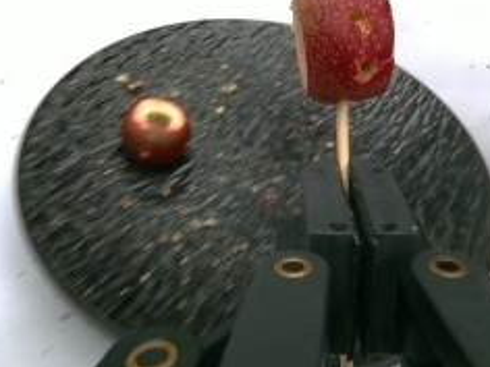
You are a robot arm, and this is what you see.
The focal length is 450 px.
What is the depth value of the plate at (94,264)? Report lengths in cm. 15.5 cm
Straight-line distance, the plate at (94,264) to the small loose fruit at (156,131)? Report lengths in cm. 6.2 cm
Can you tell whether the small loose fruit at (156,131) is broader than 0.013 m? Yes
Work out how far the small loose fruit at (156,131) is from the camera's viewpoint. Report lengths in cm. 19.1 cm
